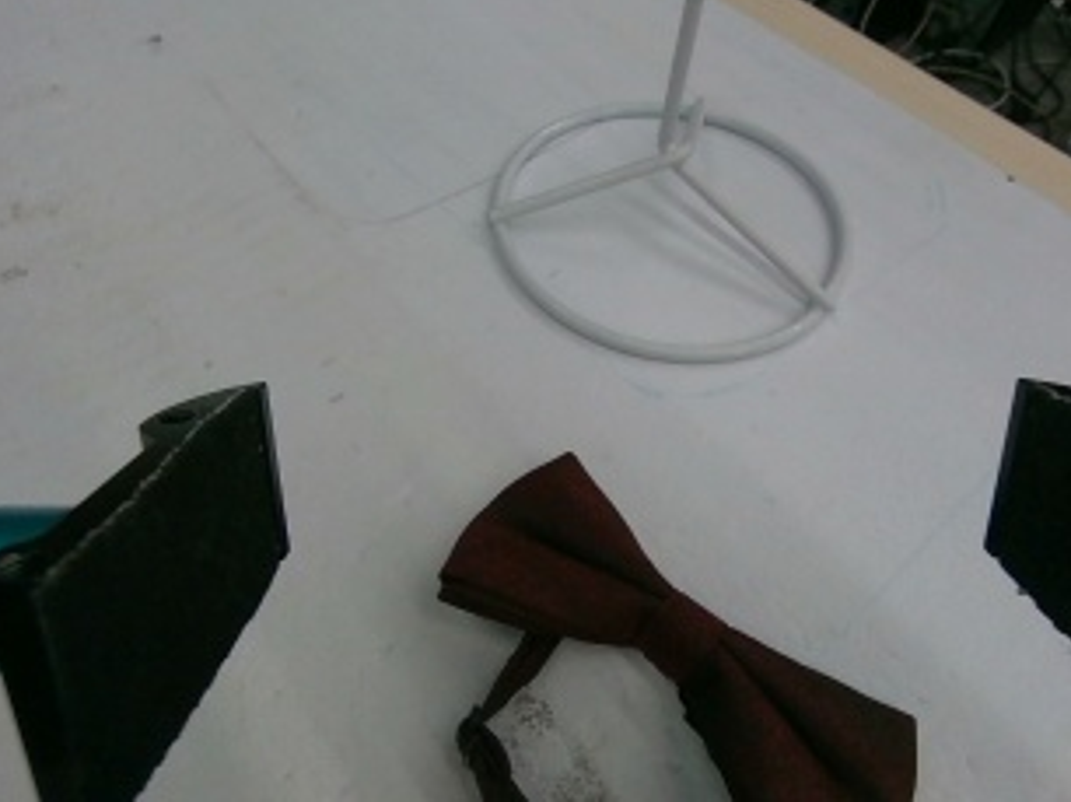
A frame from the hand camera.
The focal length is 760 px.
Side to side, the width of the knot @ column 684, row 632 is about 16 mm.
